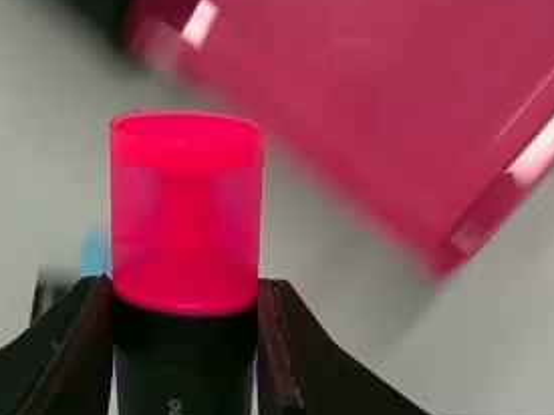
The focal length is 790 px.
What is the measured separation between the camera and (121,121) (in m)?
0.133

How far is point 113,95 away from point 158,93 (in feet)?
0.089

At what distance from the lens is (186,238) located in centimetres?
12.8

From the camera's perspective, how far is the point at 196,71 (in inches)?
10.58

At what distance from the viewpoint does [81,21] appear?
0.830 feet

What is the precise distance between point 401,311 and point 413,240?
13.2 centimetres

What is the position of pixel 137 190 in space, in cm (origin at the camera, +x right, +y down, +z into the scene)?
(-2.3, -0.3, 12.9)

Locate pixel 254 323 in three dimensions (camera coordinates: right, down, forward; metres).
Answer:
(-0.004, 0.020, 0.138)

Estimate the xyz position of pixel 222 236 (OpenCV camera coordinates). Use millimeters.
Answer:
(-9, 5, 130)

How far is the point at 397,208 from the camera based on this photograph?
0.277m

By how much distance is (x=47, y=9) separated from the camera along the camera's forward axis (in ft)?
1.478

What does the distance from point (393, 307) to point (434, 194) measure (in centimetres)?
12.6

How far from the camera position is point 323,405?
8.6 cm

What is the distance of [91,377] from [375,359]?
0.993 feet

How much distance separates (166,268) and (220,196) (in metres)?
0.015

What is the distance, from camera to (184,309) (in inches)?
5.15

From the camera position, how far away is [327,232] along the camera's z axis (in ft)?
1.324
